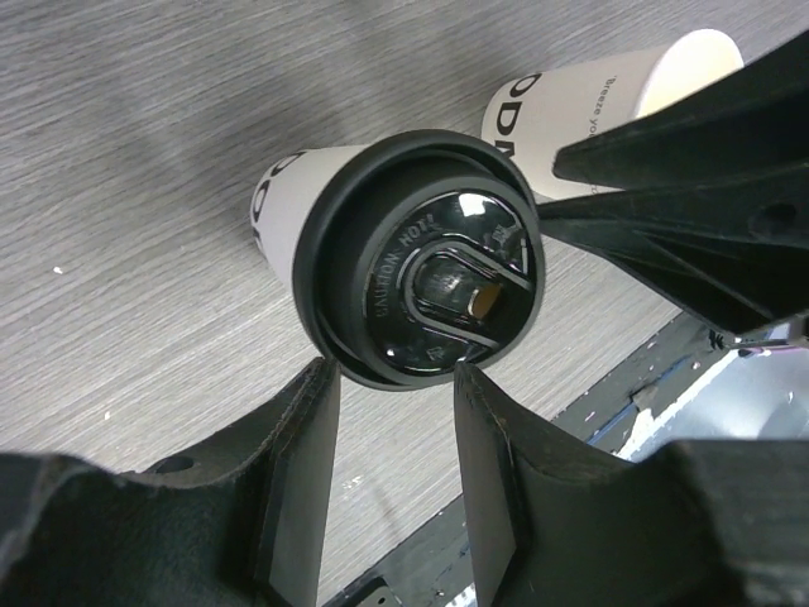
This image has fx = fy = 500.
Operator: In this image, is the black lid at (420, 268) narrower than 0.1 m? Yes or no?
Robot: Yes.
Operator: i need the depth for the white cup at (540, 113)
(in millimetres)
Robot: Looks like 248 mm.
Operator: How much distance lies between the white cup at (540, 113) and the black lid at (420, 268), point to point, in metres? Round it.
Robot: Looks like 0.15 m.
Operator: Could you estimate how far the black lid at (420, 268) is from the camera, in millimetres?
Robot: That's 146 mm.
